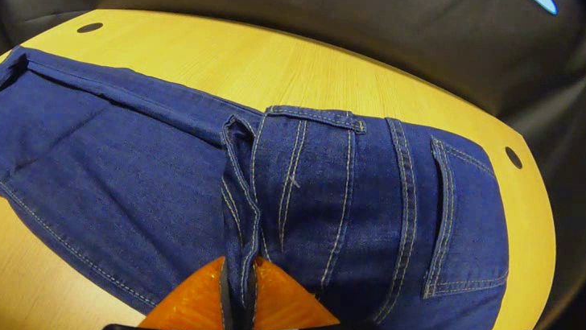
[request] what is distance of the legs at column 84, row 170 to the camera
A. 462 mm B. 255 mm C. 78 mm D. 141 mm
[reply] D
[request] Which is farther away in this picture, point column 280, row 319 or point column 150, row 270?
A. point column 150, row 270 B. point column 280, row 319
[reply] A
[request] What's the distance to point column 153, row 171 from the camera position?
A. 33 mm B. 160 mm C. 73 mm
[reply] B
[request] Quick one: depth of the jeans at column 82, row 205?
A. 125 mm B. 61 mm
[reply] A
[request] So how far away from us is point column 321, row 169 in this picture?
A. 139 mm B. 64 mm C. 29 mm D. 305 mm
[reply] A
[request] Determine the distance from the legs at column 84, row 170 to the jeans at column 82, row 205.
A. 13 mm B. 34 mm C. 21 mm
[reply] B
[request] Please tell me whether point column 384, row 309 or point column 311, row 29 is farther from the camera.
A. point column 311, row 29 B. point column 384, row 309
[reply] A
